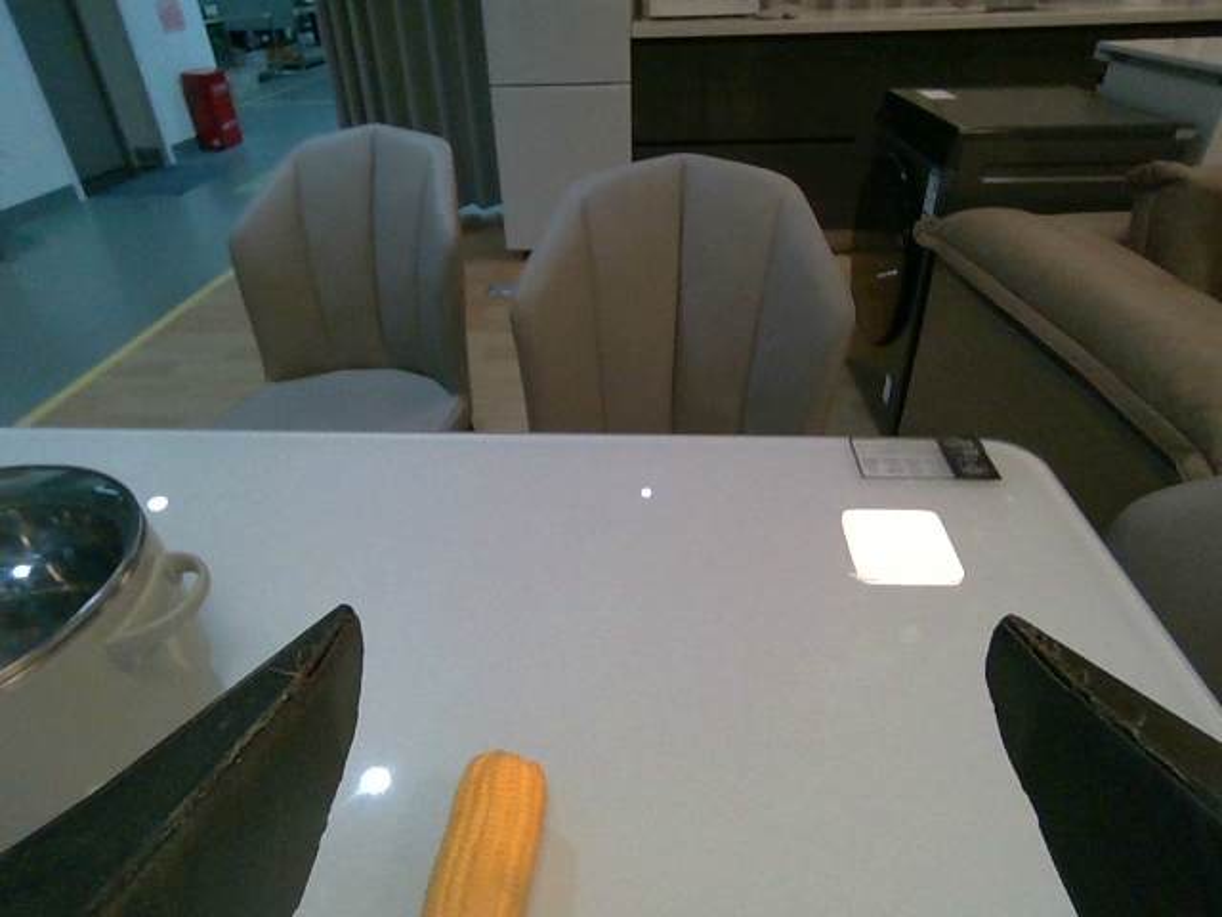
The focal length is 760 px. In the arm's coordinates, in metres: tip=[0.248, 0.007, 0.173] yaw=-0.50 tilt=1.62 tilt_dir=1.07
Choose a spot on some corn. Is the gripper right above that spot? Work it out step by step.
Corn: at (489, 845)
Spot straight below the gripper: below the picture
Error right in the picture ≈ -0.077 m
Error up in the picture ≈ 0.173 m
Picture right, in the arm's axes = (cos(yaw), sin(yaw)) = (cos(-0.50), sin(-0.50)) = (0.878, -0.479)
Picture up, in the arm's axes = (-sin(yaw), cos(yaw)) = (0.479, 0.878)
Move = error right × picture right + error up × picture up = -0.077 × (0.878, -0.479) + 0.173 × (0.479, 0.878) = (0.015, 0.189) m
Goal = tip + move = (0.248, 0.007) + (0.015, 0.189) = (0.263, 0.196) m
Distance to move = √(0.015² + 0.189²) = 0.190 m
Lined up (within 0.02 m)? 0.190 ≥ 0.02, so no
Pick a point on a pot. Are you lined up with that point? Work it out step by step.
Pot: at (104, 644)
Spot straight below the gripper: below the picture
Error right in the picture ≈ -0.281 m
Error up in the picture ≈ 0.231 m
Picture right, in the arm's axes = (cos(yaw), sin(yaw)) = (cos(-0.50), sin(-0.50)) = (0.878, -0.479)
Picture up, in the arm's axes = (-sin(yaw), cos(yaw)) = (0.479, 0.878)
Move = error right × picture right + error up × picture up = -0.281 × (0.878, -0.479) + 0.231 × (0.479, 0.878) = (-0.136, 0.337) m
Goal = tip + move = (0.248, 0.007) + (-0.136, 0.337) = (0.112, 0.344) m
Distance to move = √((-0.136)² + 0.337²) = 0.363 m
Lined up (within 0.02 m)? 0.363 ≥ 0.02, so no
